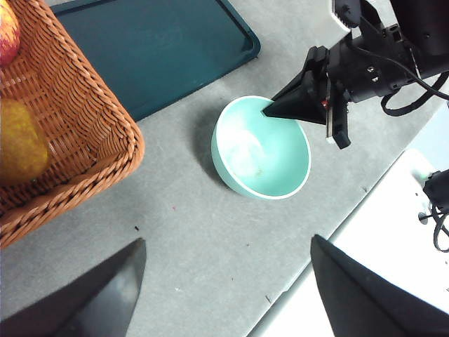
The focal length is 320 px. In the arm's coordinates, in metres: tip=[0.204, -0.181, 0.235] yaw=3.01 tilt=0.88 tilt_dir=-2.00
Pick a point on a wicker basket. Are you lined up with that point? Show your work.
Wicker basket: at (97, 145)
Where the gripper would land if lowered straight down: (156, 296)
Error right in the image ≈ -0.075 m
Error up in the image ≈ 0.133 m
Image right, in the arm's axes = (cos(yaw), sin(yaw)) = (cos(3.01), sin(3.01)) = (-0.991, 0.131)
Image up, in the arm's axes = (-sin(yaw), cos(yaw)) = (-0.131, -0.991)
Move = error right × image right + error up × image up = -0.075 × (-0.991, 0.131) + 0.133 × (-0.131, -0.991) = (0.057, -0.142) m
New position = tip + move = (0.204, -0.181) + (0.057, -0.142) = (0.261, -0.323) m
Length of the move = √(0.057² + (-0.142)²) = 0.153 m
Lined up (within 0.02 m)? 0.153 ≥ 0.02, so no
